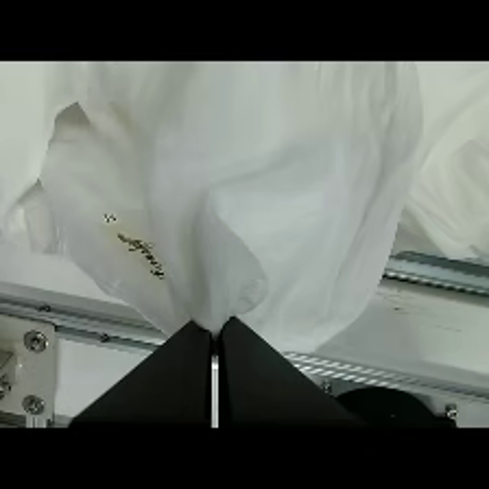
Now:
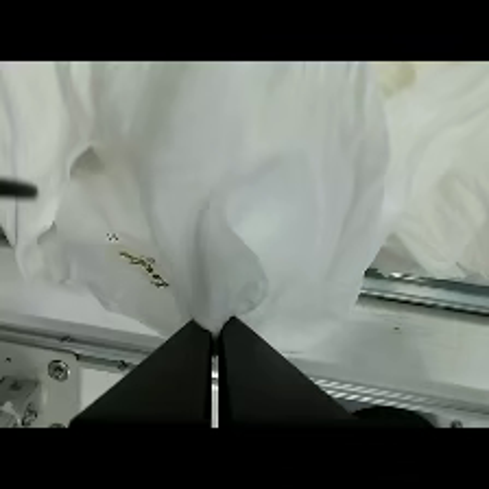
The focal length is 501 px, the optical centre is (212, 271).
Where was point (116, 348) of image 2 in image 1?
[98, 319]
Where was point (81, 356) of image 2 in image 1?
[60, 328]
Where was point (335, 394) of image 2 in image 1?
[324, 371]
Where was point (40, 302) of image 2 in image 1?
[15, 268]
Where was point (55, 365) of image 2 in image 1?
[32, 336]
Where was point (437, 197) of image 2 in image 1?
[459, 171]
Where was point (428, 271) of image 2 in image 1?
[442, 251]
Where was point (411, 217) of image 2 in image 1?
[429, 191]
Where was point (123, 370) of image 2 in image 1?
[103, 342]
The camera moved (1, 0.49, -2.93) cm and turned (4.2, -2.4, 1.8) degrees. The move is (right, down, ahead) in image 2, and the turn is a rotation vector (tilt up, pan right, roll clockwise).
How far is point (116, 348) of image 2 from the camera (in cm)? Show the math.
Same point in image 1: (98, 319)
Lens distortion: small
With the camera's turn undone = (98, 319) rotated by (-4.2, 2.4, -1.8) degrees = (121, 359)
Disparity in y = 359 − 348 = 11 px
Pixels from centre = 359 − 271 = 88 px
Depth = (focal length × move down − pixels from centre × move ahead) / disparity = (501 × 0.49 − 88 × (-2.93)) / 11 = (245.49 − (-257.84)) / 11 = 503.33 / 11 = 45.8 cm
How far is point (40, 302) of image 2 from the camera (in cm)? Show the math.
Same point in image 1: (15, 268)
Lens distortion: small
With the camera's turn undone = (15, 268) rotated by (-4.2, 2.4, -1.8) degrees = (39, 310)
Disparity in y = 310 − 302 = 8 px, too small to triangulate
Depth by eye ≈ 44.5 cm
